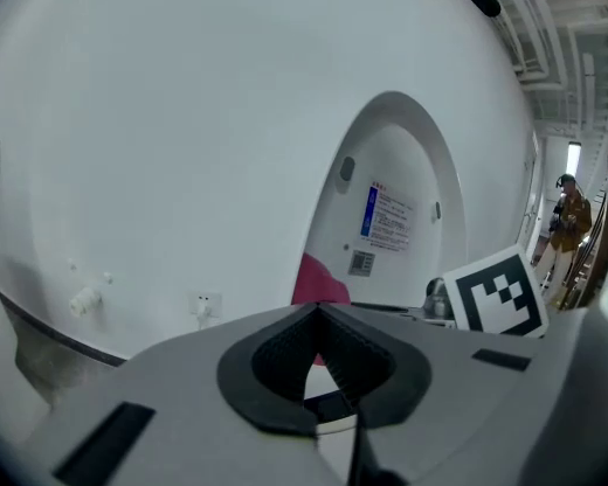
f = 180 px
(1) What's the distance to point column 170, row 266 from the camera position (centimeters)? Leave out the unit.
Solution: 37.5
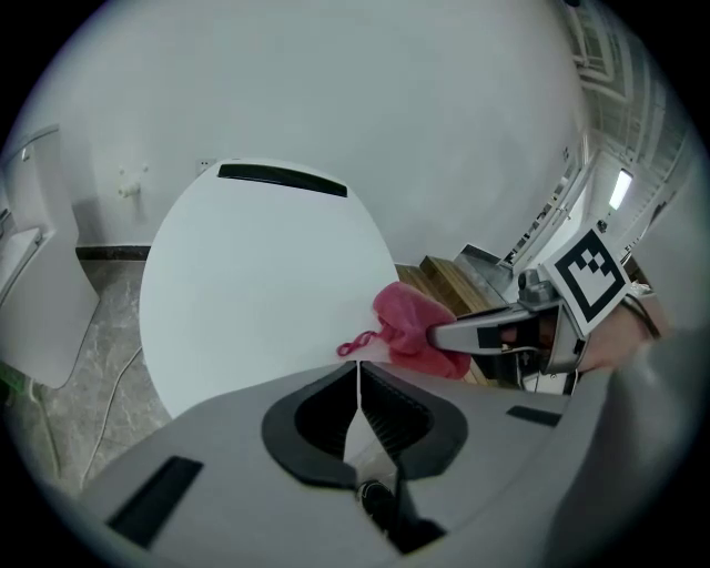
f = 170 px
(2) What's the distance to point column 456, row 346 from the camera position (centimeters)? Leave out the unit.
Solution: 14.1
